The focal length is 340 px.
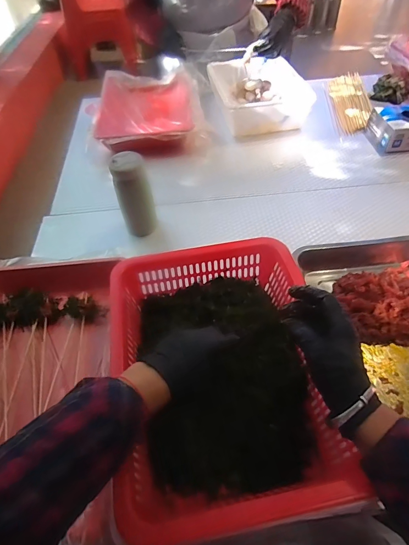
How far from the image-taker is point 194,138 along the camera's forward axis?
2.861 ft

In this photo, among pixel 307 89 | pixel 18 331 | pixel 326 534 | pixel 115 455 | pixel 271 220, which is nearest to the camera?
pixel 115 455

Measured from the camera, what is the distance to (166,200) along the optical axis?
79.7 cm

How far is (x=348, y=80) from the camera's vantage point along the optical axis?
3.662 ft

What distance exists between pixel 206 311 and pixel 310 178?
47.9 cm

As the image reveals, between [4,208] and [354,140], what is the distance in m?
1.579

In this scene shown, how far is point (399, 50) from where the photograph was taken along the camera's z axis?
1.086 m

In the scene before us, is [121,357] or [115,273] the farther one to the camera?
[115,273]

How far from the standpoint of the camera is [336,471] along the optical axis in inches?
16.49

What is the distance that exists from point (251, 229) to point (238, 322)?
1.182ft

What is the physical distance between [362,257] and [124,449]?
0.562 meters

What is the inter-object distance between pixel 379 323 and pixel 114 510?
1.420 ft

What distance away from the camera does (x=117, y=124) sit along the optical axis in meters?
0.956

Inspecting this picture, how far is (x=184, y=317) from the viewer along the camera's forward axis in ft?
1.652

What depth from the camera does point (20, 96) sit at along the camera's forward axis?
189.1 cm

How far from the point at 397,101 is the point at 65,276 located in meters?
1.059

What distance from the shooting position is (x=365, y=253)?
0.662 m

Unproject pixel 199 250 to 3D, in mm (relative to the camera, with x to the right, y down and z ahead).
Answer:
(-8, -34, 530)

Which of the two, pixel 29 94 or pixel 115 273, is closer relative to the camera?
pixel 115 273

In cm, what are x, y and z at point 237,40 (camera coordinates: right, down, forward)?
(11.5, -80.1, 118.4)

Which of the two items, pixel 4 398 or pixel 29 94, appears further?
pixel 29 94

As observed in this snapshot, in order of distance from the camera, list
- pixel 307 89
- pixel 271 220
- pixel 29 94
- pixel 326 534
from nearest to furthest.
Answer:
pixel 326 534
pixel 271 220
pixel 307 89
pixel 29 94

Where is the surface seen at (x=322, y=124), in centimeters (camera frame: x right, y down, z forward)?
(32.7, -40.7, 94.4)
